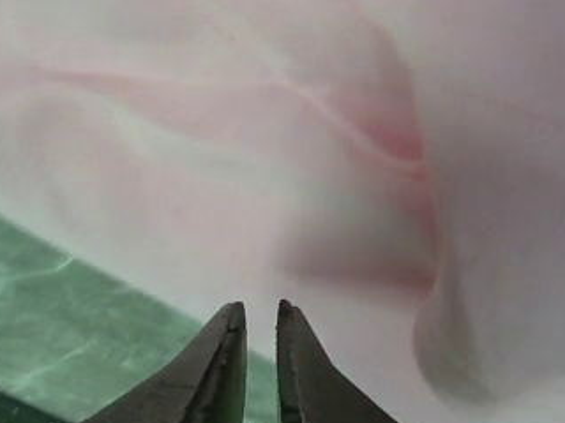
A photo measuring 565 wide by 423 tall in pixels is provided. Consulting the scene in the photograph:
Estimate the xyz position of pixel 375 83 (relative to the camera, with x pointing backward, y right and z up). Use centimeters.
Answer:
(-13.8, 1.8, 2.5)

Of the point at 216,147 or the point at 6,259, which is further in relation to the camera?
the point at 6,259

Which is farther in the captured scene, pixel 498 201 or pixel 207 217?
pixel 207 217

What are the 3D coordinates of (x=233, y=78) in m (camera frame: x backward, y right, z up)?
(-0.146, -0.010, 0.028)

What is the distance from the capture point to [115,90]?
152 millimetres

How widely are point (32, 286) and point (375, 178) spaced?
0.112m

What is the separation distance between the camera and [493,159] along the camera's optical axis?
0.135 meters

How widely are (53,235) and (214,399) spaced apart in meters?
0.090

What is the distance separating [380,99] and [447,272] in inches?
1.72

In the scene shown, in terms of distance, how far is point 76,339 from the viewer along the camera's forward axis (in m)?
0.219

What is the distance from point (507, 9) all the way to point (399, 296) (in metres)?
0.077

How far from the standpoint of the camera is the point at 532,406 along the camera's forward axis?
182 mm

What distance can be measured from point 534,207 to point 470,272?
2.2 centimetres

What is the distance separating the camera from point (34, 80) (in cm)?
15.2

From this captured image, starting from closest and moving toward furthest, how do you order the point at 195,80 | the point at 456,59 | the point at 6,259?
the point at 456,59
the point at 195,80
the point at 6,259

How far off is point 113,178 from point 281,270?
4.7 cm

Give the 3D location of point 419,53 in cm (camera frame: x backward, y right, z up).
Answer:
(-13.0, 2.5, 2.9)

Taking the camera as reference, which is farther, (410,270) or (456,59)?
(410,270)

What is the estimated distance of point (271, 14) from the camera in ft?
0.438

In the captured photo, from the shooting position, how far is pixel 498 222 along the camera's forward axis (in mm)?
143

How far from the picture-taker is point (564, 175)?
13.3cm

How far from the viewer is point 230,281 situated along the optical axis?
0.179m

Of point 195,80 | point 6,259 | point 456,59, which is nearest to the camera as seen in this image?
point 456,59
